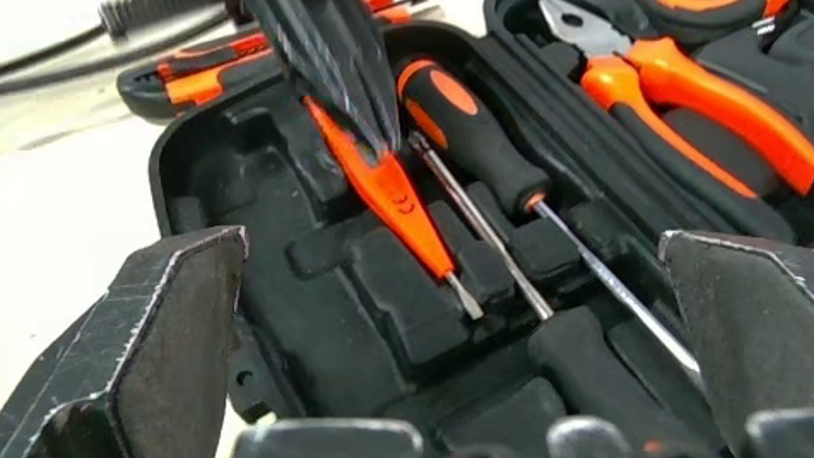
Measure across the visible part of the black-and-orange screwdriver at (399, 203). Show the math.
True size ≈ 1.4 cm
Edges: (381, 216), (415, 193)
Size in pixels = √((415 − 381)² + (216 − 193)²) = 41 px
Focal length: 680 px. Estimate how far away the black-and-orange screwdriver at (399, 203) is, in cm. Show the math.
Depth = focal length × true size / size in pixels = 680 × 1.4 / 41 = 23.2 cm
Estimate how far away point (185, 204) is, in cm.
24.2
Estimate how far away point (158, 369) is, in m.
0.066
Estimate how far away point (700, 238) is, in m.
0.091
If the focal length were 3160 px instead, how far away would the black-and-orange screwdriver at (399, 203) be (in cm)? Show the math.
Depth = focal length × true size / size in pixels = 3160 × 1.4 / 41 = 107.9 cm
